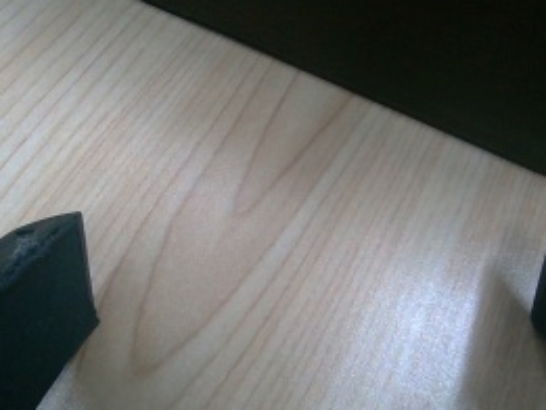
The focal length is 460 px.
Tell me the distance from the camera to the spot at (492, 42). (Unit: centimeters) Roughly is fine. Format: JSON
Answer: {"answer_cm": 9}
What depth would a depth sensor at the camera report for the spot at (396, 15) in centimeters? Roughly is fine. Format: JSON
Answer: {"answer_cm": 9}
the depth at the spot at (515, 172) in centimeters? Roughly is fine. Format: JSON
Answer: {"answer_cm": 11}
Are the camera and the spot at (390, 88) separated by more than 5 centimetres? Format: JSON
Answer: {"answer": true}
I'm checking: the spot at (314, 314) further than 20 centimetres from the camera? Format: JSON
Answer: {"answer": false}
